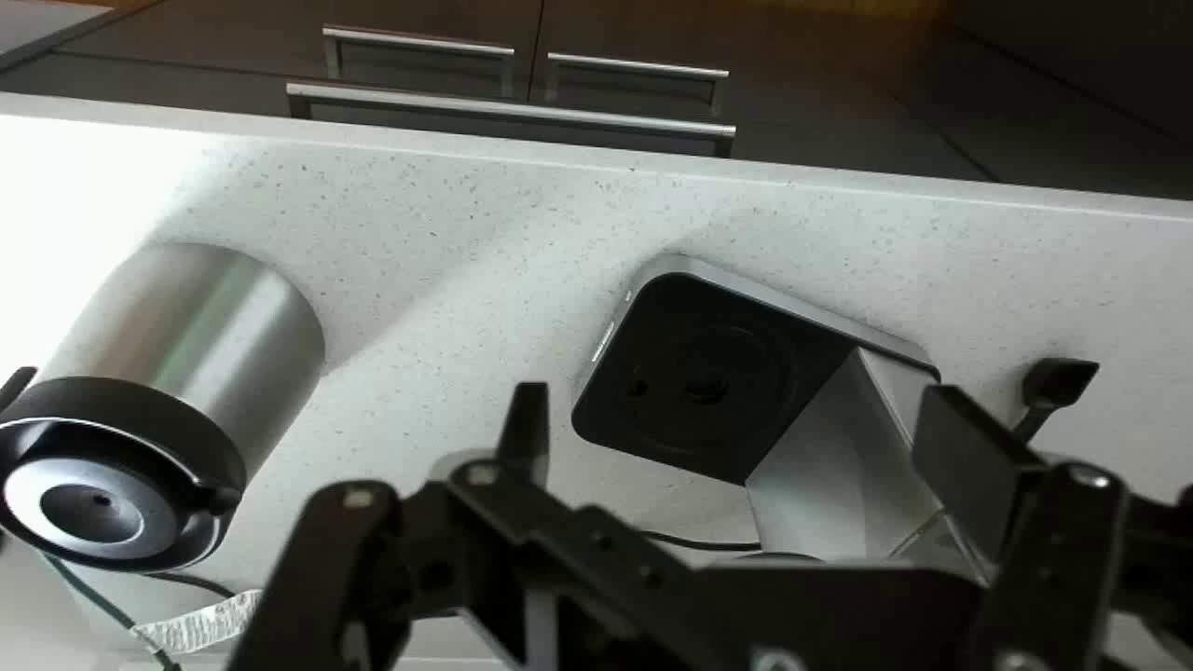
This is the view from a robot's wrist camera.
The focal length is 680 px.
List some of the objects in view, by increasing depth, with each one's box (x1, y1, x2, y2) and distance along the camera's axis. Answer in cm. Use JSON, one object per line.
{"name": "silver electric kettle", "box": [0, 243, 325, 572], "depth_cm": 36.7}
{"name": "dark drawer cabinet", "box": [286, 82, 734, 157], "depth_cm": 47.1}

